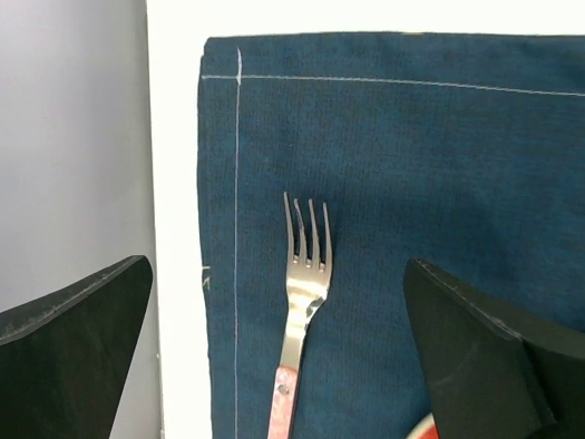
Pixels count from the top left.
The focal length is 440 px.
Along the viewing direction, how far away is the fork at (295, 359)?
22.9 cm.
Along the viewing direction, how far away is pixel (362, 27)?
18.2 cm.
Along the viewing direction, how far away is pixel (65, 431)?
9.6 cm.
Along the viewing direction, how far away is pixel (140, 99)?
27.9 cm.
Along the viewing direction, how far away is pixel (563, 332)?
8.4 cm.
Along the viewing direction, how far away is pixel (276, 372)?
23.6 cm.
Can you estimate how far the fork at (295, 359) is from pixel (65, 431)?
14.6 cm.
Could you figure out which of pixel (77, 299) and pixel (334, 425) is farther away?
Pixel (334, 425).
